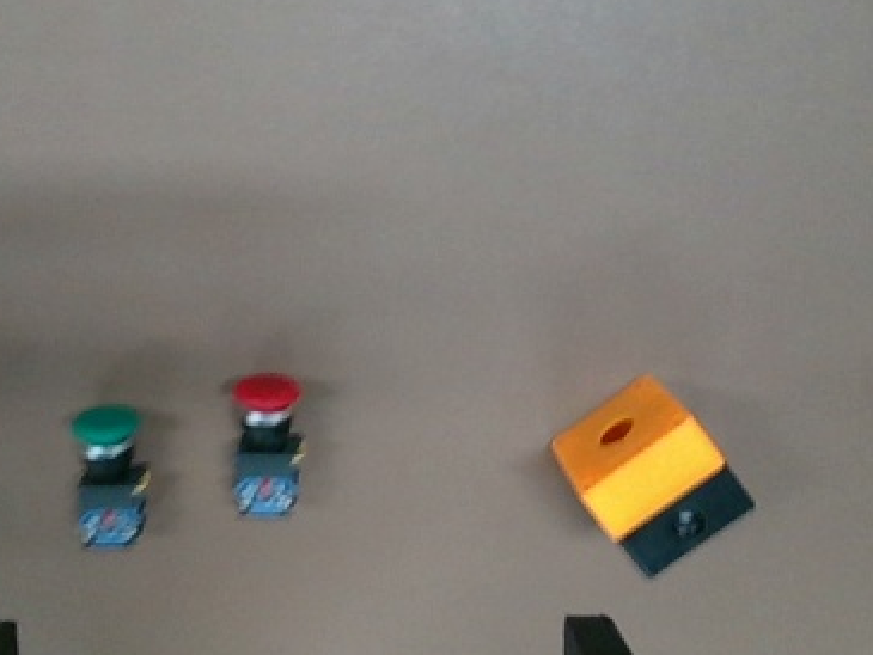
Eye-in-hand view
Question: If the gripper moved left, as seen from its wrist camera, would that carry it toward the orange block at pixel (637, 450)?
Answer: no

Question: Drawing a vertical line through the orange block at pixel (637, 450), how many of the red button at pixel (264, 390) and the orange block at pixel (637, 450) lie strictly to its right in the picture: one or none?
Answer: none

